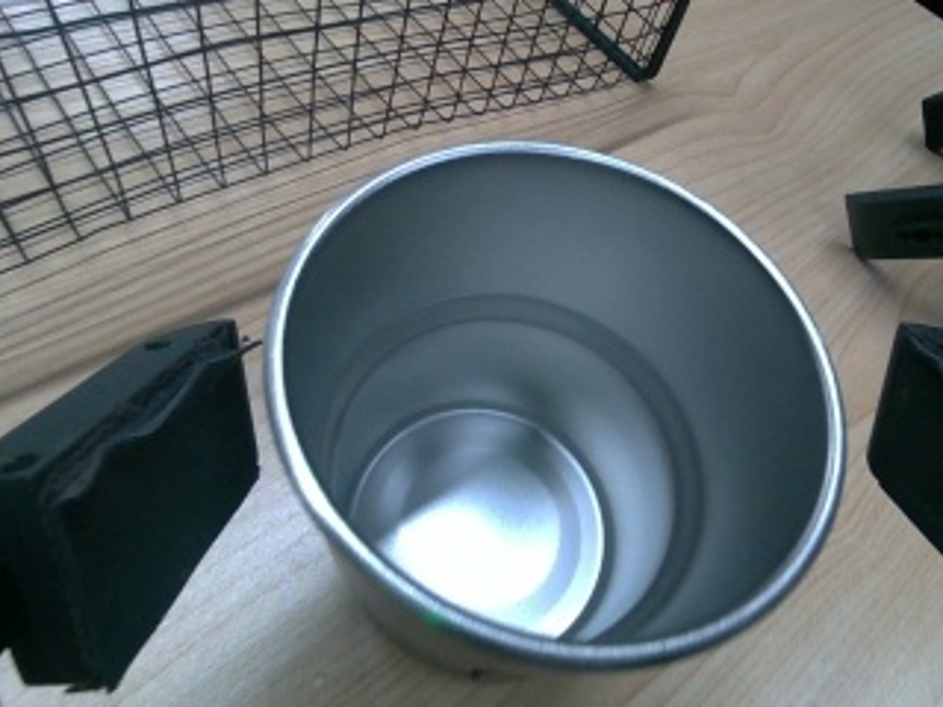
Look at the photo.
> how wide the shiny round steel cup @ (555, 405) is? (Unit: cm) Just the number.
7.5
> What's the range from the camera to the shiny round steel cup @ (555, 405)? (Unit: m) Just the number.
0.150
